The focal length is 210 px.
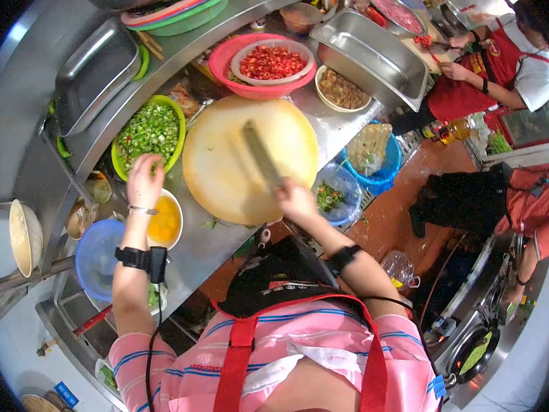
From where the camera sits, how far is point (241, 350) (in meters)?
0.191

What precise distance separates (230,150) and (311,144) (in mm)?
212

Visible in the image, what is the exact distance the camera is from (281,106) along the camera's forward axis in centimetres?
53.3

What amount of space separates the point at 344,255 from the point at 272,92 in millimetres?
409

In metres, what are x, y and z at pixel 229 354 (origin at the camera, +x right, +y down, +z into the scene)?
(-0.050, 0.164, 0.186)

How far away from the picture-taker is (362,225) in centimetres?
136.3

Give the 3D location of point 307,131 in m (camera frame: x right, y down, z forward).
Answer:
(0.088, -0.198, 0.531)

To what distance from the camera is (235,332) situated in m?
0.219

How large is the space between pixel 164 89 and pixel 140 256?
1.689 ft

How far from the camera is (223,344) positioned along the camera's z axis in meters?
0.204

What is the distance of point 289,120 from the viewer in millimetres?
525

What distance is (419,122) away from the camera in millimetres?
1290

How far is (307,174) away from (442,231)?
1.504 m

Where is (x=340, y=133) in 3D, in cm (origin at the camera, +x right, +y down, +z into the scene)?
(19.4, -21.5, 57.5)

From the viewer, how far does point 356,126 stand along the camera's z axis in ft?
1.902

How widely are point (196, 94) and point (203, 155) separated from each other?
198 mm

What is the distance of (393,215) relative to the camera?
139.5cm

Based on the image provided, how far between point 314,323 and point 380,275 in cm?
17.4
